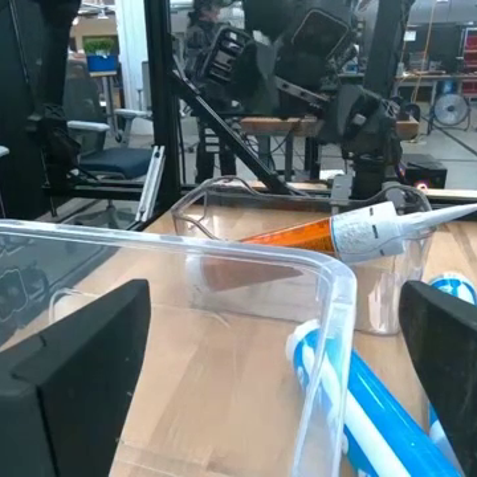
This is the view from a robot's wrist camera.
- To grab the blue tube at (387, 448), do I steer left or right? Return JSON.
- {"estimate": "right"}
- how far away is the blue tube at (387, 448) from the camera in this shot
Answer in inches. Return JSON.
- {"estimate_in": 9.5}
